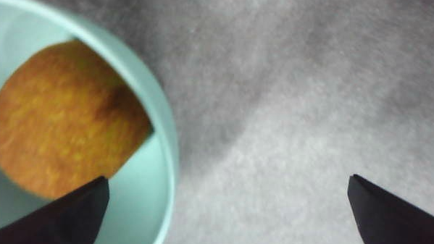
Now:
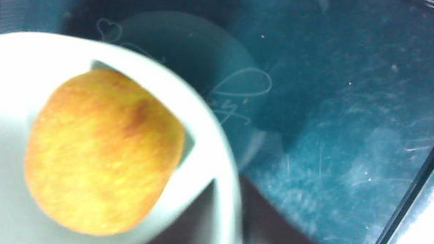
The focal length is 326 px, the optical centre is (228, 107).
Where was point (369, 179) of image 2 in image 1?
out of view
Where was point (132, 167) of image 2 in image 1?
moved
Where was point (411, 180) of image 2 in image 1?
out of view
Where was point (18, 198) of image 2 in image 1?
out of view
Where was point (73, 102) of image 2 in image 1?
moved
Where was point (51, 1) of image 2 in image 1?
out of view
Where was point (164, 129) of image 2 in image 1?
moved
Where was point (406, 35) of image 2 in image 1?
out of view
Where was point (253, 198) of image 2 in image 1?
on the gripper
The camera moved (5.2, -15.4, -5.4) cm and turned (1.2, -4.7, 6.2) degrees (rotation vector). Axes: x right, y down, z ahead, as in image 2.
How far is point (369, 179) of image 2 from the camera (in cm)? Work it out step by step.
Same point in image 1: out of view, so can't triangulate
Depth by eye ≈ 14.9 cm
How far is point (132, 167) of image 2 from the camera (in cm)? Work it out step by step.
Same point in image 1: it moved, so can't triangulate
Depth by eye ≈ 11.5 cm
